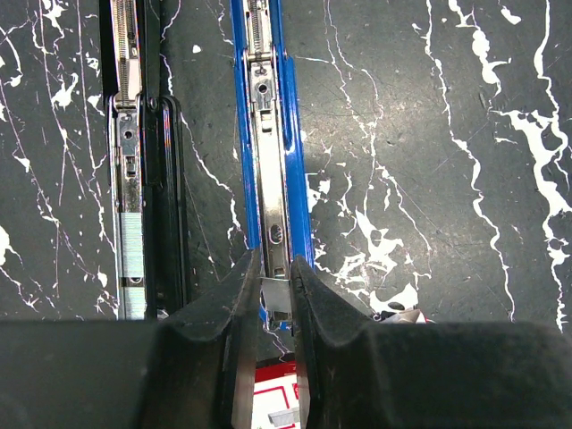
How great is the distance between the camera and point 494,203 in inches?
7.63

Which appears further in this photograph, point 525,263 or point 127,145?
point 525,263

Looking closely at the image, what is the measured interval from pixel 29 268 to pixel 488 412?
0.258 metres

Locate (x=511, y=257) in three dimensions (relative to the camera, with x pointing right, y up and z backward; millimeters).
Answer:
(132, -23, -197)

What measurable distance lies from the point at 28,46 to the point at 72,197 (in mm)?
89

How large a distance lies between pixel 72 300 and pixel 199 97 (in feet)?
0.488

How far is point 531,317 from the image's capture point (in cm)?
20.1

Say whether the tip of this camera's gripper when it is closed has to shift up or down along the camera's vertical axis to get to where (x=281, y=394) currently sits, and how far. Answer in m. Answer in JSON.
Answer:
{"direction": "down", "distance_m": 0.084}

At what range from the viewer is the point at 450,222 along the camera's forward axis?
7.75 inches

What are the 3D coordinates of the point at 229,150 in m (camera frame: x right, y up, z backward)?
(-0.028, 0.038, -0.199)

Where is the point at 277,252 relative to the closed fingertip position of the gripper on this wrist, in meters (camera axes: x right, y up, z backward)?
(0.001, 0.001, -0.029)

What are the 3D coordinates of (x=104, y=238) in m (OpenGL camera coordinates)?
(-0.106, -0.013, -0.211)

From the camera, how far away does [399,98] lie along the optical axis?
189mm

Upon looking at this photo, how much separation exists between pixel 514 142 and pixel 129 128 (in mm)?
203

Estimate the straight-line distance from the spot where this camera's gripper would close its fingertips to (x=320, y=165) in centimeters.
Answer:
7.2

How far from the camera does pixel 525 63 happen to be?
0.183m

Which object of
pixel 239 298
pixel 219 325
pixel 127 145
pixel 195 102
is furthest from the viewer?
pixel 195 102

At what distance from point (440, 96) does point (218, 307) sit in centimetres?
16.8

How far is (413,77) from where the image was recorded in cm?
18.7

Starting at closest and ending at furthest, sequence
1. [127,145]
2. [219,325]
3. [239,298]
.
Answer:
[219,325] < [239,298] < [127,145]

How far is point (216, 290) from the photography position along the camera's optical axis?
9.9 cm

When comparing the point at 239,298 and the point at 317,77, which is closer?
the point at 239,298

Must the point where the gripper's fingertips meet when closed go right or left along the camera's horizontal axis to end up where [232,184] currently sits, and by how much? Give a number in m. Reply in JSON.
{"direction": "left", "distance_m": 0.025}

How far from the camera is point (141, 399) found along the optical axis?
3.1 centimetres

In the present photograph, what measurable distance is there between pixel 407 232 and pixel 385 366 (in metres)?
0.180

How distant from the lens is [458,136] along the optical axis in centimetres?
19.0
